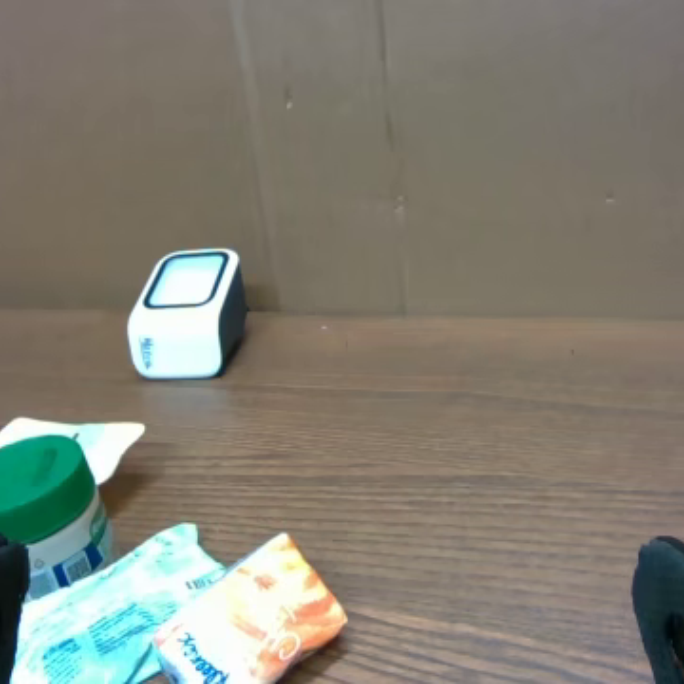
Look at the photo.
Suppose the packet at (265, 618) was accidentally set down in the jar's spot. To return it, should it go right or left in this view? right
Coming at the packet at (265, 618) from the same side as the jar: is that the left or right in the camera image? left
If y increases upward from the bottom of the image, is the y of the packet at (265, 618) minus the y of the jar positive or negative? negative
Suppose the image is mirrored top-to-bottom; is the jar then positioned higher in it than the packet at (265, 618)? no
